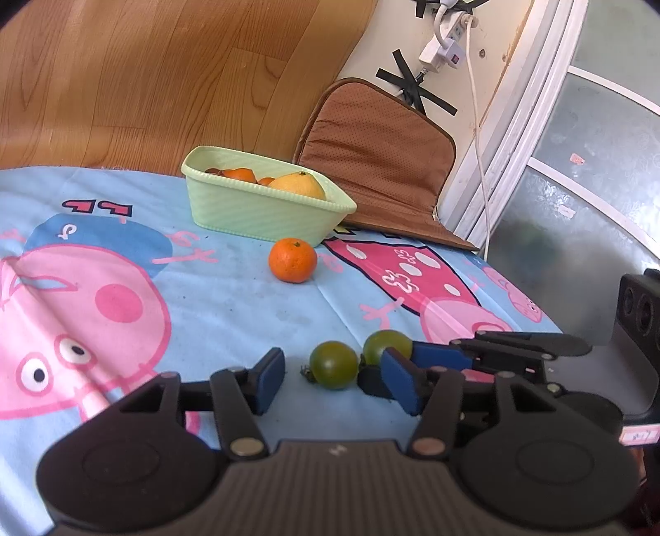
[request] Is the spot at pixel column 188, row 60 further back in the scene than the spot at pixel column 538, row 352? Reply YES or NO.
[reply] YES.
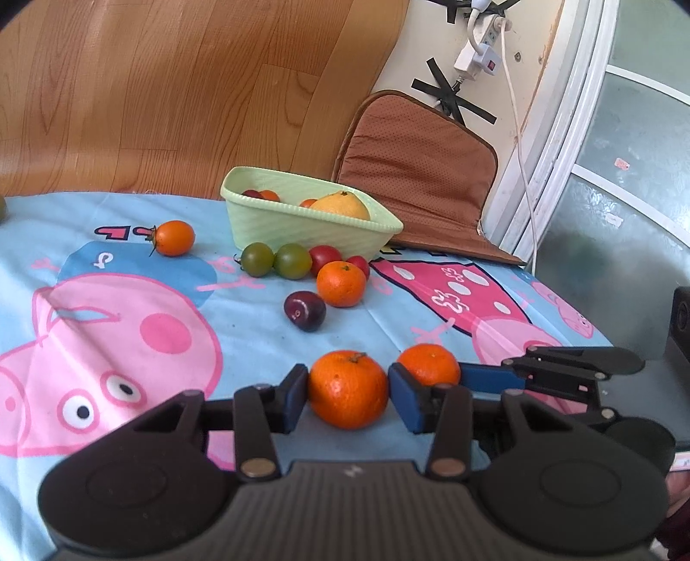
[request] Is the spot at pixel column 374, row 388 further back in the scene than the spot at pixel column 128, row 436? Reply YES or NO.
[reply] YES.
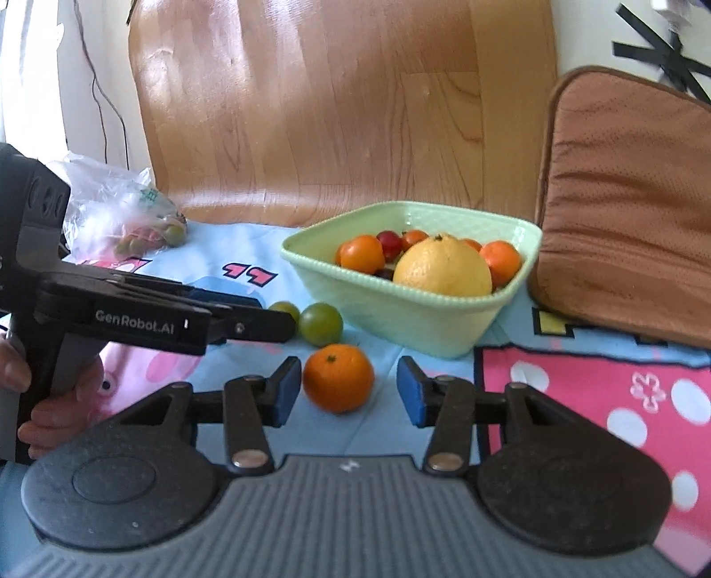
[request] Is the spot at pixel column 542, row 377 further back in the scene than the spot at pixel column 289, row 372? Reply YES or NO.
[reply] YES.
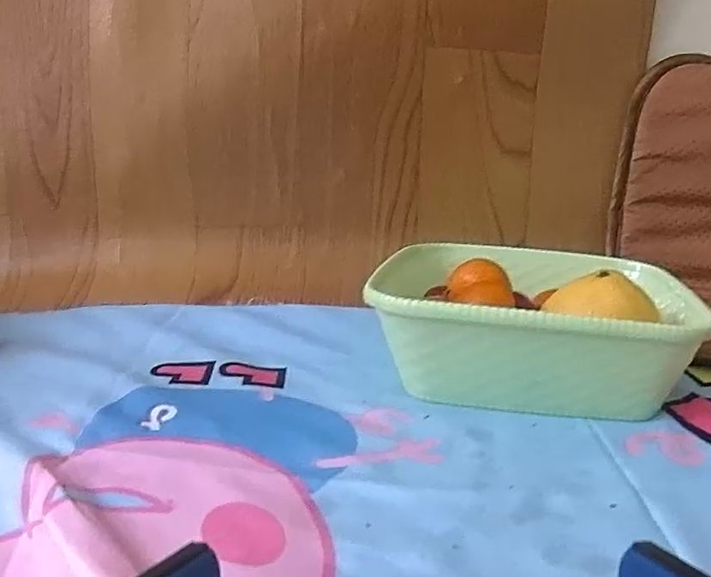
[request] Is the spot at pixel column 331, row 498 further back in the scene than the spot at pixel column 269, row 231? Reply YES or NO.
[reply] NO.
